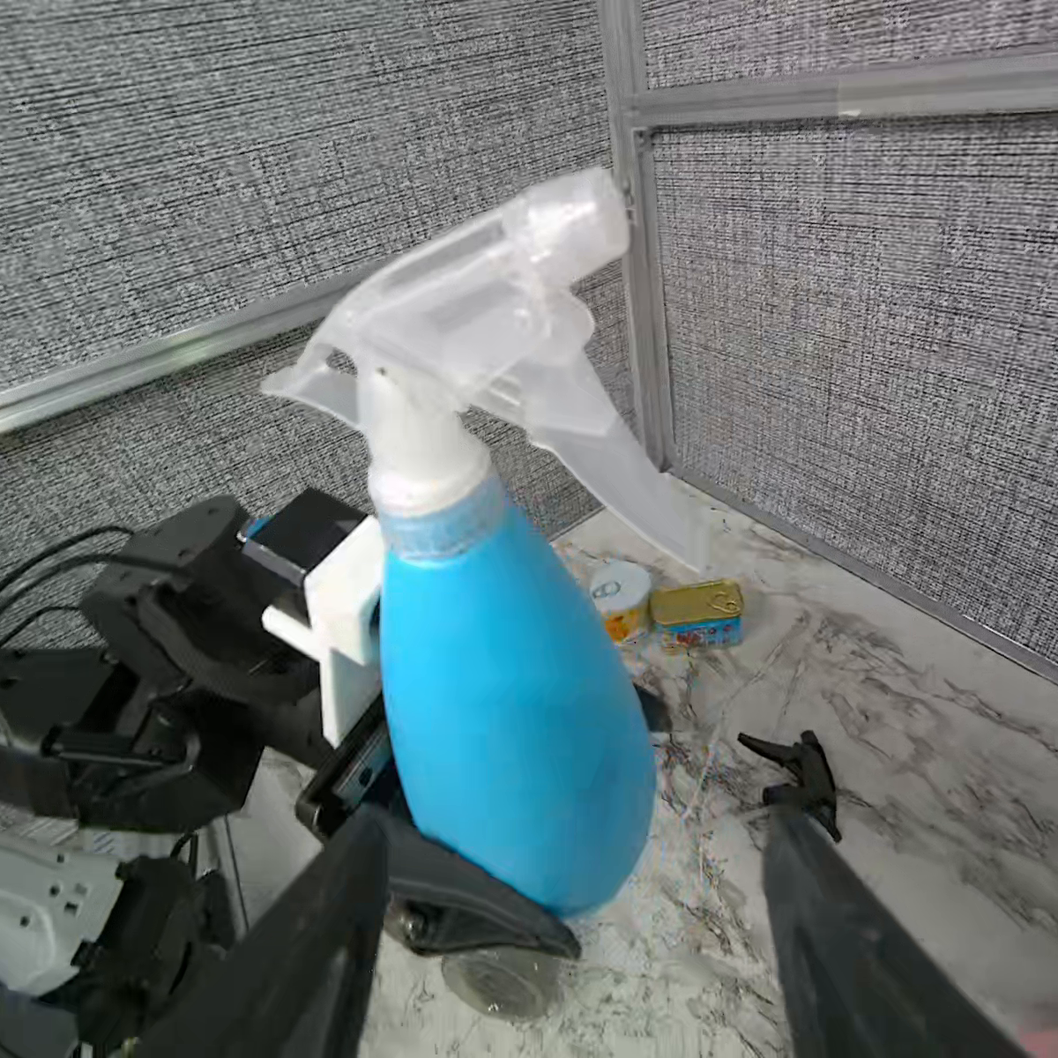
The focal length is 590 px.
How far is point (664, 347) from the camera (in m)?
0.887
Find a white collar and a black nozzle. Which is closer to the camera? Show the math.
White collar: at (428, 457), depth ~ 13.9 cm
Black nozzle: at (799, 774), depth ~ 54.0 cm
Compare the depths: 13.9 < 54.0
Closer to the camera: white collar
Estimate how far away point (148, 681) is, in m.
0.253
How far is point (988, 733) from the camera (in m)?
0.550
